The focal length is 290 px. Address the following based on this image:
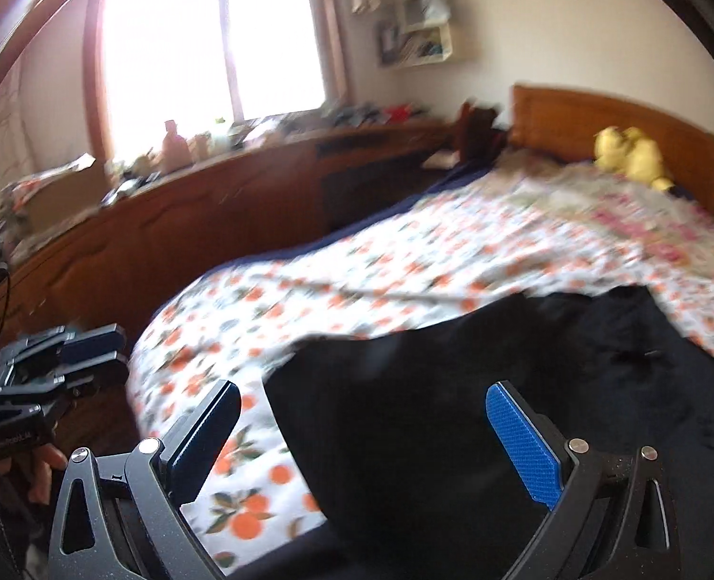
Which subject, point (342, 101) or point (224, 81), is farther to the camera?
point (342, 101)

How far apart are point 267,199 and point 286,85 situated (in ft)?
2.90

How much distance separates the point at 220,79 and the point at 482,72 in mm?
1559

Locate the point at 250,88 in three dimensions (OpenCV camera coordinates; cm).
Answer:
(-57.3, -107.3, 124.2)

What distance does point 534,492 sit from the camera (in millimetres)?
62

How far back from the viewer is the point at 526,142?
1.38 metres

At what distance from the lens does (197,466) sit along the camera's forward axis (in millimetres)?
71

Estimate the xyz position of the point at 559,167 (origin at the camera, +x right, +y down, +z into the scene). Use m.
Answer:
(1.084, -0.669, 1.230)

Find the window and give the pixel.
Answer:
(214, 47)

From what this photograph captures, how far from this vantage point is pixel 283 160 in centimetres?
102.1

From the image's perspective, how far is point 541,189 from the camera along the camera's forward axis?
0.98 metres

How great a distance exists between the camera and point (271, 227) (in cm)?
108.9

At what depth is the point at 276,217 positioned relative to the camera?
108.4cm

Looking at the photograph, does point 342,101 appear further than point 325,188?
Yes

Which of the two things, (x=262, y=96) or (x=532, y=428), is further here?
(x=262, y=96)

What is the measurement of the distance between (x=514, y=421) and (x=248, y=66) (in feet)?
5.78

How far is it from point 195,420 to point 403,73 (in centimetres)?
227.9

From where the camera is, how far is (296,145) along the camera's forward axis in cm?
103.5
